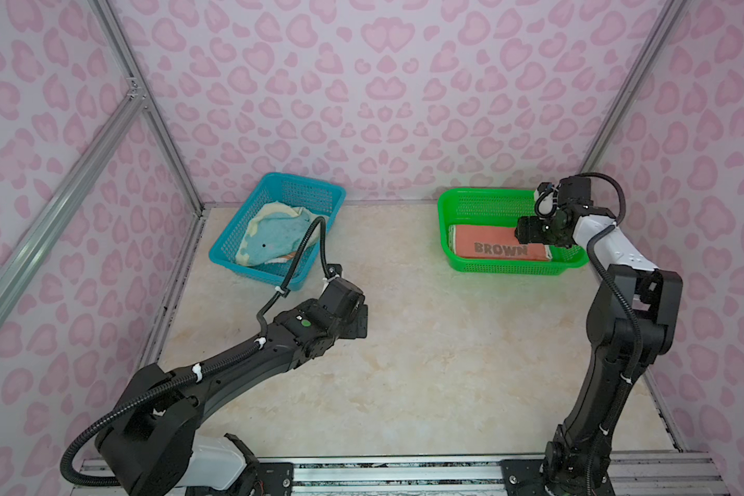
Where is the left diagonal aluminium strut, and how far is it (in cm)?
(9, 283), 58.1 cm
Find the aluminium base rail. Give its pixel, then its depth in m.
(693, 490), 0.739 m
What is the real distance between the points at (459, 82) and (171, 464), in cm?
95.1
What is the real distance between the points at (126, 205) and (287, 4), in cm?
59.4
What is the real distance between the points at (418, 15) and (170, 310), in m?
0.942
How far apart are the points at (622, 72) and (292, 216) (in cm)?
91.7
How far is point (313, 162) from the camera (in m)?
1.153
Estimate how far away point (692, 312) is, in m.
0.824
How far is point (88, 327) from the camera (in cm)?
81.0
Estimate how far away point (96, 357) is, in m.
0.828
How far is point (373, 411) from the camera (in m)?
0.837
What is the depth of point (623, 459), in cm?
77.9
